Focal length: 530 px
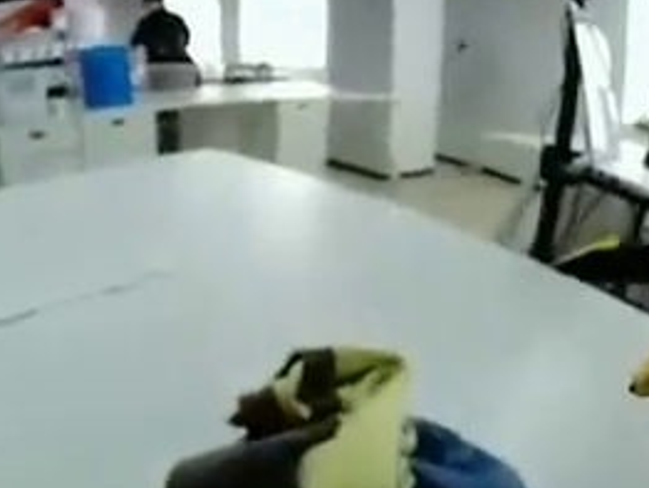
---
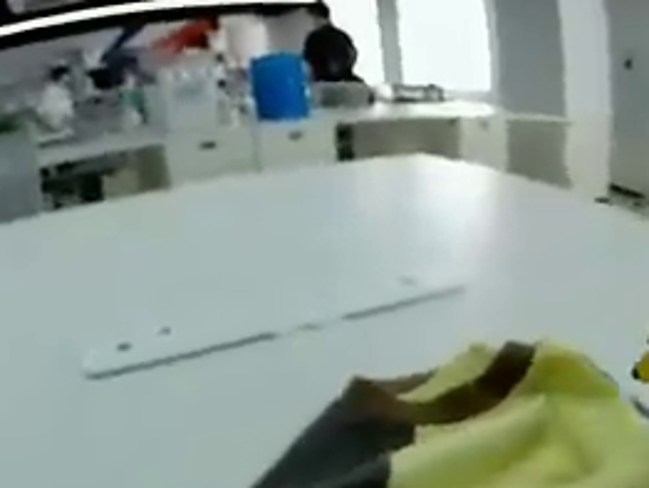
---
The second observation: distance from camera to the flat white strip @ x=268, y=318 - 0.4m
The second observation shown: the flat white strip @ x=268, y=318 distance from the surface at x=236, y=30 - 6.4m
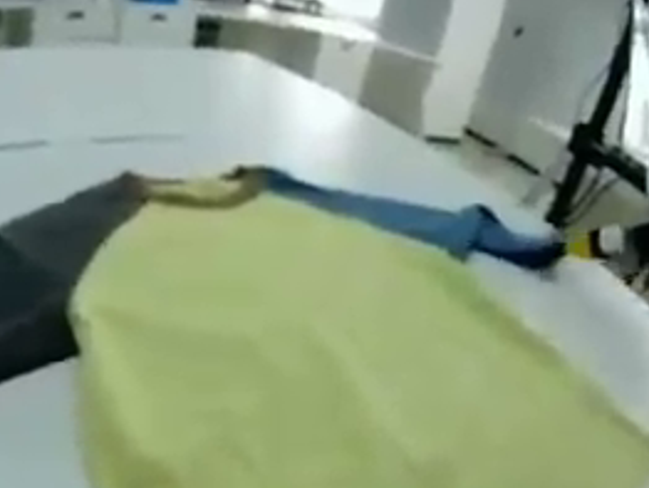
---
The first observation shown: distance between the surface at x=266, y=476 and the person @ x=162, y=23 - 4.7m
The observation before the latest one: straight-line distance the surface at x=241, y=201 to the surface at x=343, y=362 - 0.5m
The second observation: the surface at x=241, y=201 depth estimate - 0.7m
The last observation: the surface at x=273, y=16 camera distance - 3.2m
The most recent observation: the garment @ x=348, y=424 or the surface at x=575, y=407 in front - The garment @ x=348, y=424
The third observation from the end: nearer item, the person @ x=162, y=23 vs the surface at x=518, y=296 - The surface at x=518, y=296
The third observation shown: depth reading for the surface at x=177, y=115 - 0.6m
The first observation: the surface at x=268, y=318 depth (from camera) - 0.5m
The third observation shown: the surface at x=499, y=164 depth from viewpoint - 4.7m
